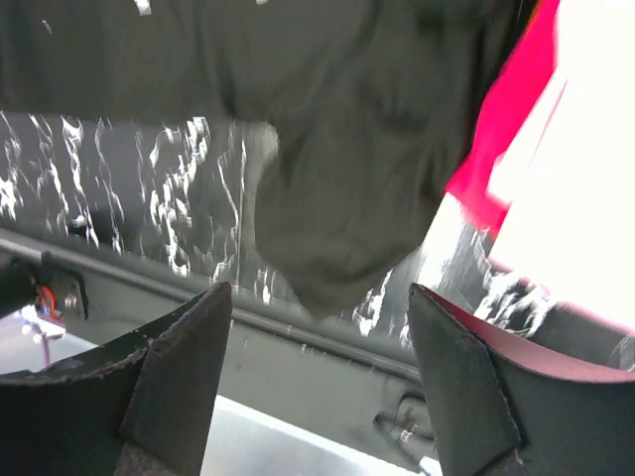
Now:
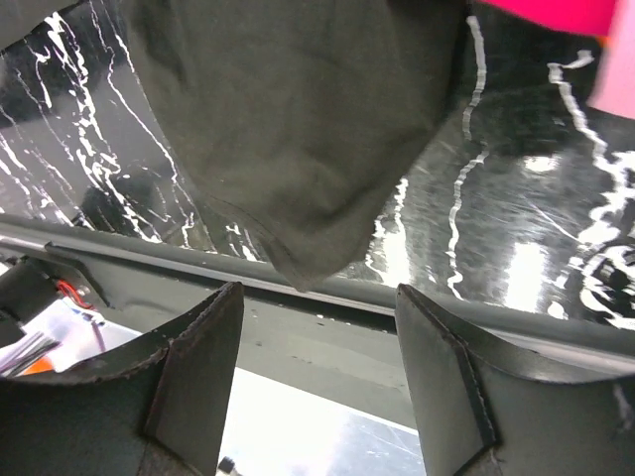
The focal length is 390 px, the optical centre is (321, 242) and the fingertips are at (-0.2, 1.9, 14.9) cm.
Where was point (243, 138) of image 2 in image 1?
[313, 221]
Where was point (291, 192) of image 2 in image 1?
[328, 259]
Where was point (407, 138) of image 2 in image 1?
[403, 247]
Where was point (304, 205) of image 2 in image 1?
[334, 268]
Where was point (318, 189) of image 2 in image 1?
[347, 261]
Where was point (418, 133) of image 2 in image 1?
[408, 247]
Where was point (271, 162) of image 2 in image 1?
[326, 239]
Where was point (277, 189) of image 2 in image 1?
[320, 255]
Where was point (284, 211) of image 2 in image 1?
[319, 268]
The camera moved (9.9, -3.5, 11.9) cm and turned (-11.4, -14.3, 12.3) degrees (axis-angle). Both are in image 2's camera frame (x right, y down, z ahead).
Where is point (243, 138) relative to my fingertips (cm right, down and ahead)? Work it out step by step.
In image 1: (313, 221)
Lens distortion: small
Corrected for the turn = (313, 221) rotated by (11.4, 14.3, -12.3) degrees = (399, 131)
Parallax in x = 399 - 243 = 156 px
Pixels from centre = 399 - 321 = 78 px
Depth = (focal length × move right - pixels from centre × move ahead) / parallax = (390 × 9.9 - 78 × 11.9) / 156 = (3861 - 928.2) / 156 = 2932.8 / 156 = 18.8 cm
Right of the camera = (x - centre x) × depth / focal length = (243 - 321) × 18.8 / 390 = -3.8 cm
Down from the camera = (y - centre y) × depth / focal length = (138 - 242) × 18.8 / 390 = -5.0 cm
Offset = (right, down, depth) - fingertips = (-3.8, -5.0, 18.8) - (-0.2, 1.9, 14.9) = (-3.6, -6.9, 3.9) cm
Would closing now pinch that exact spot? no
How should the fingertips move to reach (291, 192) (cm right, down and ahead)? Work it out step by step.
In image 1: (328, 259)
Lens distortion: small
Corrected for the turn = (328, 259) rotated by (11.4, 14.3, -12.3) degrees = (423, 167)
Parallax in x = 423 - 291 = 132 px
Pixels from centre = 423 - 321 = 102 px
Depth = (focal length × move right - pixels from centre × move ahead) / parallax = (390 × 9.9 - 102 × 11.9) / 132 = (3861 - 1213.8) / 132 = 2647.2 / 132 = 20.1 cm
Right of the camera = (x - centre x) × depth / focal length = (291 - 321) × 20.1 / 390 = -1.5 cm
Down from the camera = (y - centre y) × depth / focal length = (192 - 242) × 20.1 / 390 = -2.6 cm
Offset = (right, down, depth) - fingertips = (-1.5, -2.6, 20.1) - (-0.2, 1.9, 14.9) = (-1.3, -4.5, 5.2) cm
Would closing now pinch that exact spot? no
